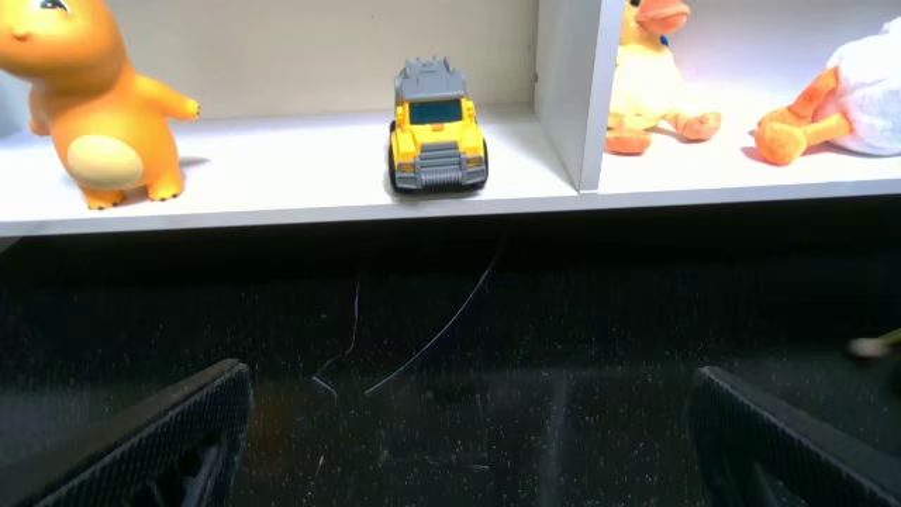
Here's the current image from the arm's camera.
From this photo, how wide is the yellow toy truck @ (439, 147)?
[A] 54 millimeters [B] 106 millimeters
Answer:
A
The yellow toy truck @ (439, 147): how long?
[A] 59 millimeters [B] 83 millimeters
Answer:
B
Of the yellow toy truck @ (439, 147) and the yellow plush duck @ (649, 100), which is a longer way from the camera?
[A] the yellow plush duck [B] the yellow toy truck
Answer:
A
